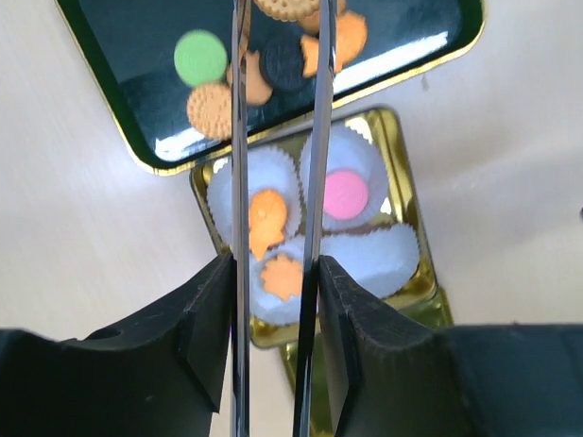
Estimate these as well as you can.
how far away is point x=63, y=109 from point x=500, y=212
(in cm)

The distance is about 41.4 centimeters.

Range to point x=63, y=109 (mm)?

Its depth is about 323 millimeters.

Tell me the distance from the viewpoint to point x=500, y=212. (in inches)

Roughly 14.0 inches from the viewpoint.

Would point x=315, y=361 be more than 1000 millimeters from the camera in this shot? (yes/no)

No.

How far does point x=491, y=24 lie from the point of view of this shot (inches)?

12.5 inches or so.

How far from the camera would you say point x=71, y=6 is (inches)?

I'd say 11.5 inches.

